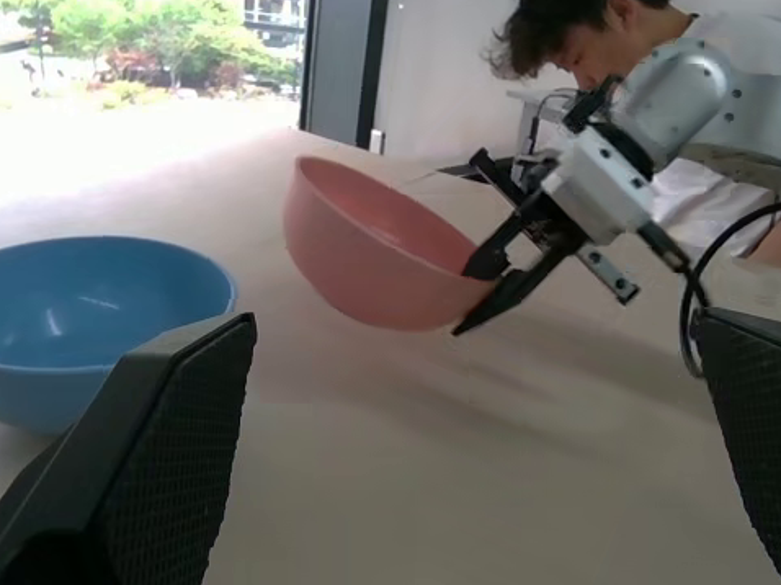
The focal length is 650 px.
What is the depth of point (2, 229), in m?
0.493
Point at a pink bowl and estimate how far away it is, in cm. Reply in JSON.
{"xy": [378, 255], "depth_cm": 33.4}
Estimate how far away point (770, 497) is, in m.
0.080
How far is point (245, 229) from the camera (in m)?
0.543
